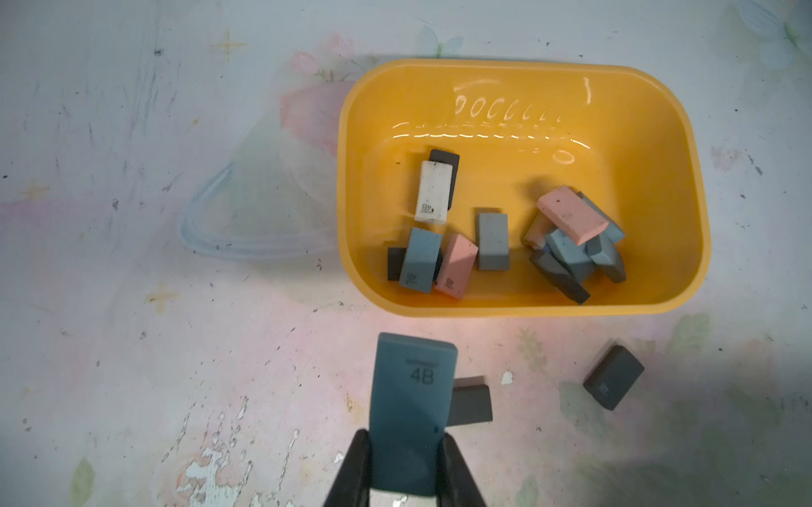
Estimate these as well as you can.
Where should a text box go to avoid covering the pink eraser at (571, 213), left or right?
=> left
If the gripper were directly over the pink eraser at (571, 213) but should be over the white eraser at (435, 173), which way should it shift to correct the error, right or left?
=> left
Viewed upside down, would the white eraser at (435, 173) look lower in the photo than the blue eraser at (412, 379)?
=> yes
